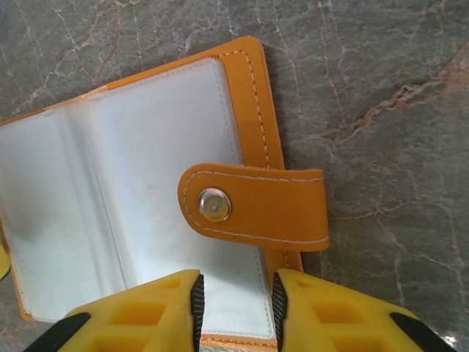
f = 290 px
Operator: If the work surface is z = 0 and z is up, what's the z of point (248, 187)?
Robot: 0.7 in.
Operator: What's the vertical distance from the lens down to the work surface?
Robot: 3.4 in.
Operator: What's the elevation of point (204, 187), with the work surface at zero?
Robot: 0.7 in.
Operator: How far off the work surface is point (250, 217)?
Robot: 0.7 in.
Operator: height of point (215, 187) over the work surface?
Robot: 0.7 in.
